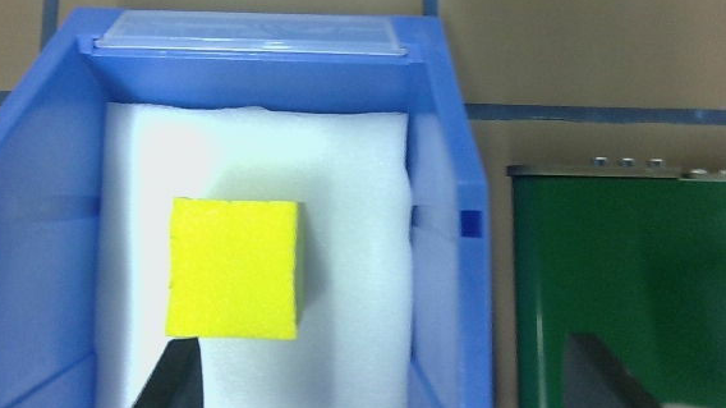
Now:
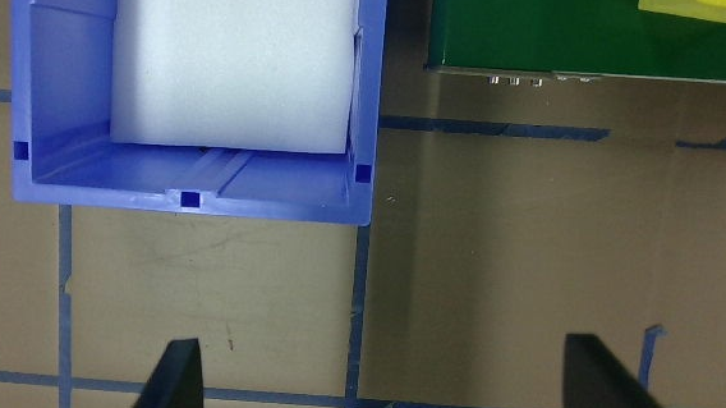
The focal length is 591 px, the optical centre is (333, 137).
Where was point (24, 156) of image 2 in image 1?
out of view
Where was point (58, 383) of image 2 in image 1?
out of view
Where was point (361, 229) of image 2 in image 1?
out of view
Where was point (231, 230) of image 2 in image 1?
out of view
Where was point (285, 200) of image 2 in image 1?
out of view
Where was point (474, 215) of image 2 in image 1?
out of view
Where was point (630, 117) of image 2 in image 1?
out of view
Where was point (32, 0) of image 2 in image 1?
out of view
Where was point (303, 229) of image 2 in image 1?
out of view
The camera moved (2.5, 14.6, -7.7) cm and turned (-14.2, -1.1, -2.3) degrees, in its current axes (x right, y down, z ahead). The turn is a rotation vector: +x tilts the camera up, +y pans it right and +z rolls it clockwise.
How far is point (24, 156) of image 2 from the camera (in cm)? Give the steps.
Match in image 1: out of view, so can't triangulate
Estimated depth ≈ 33.5 cm
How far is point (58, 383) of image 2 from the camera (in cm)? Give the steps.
Match in image 1: out of view, so can't triangulate
Estimated depth ≈ 50.9 cm
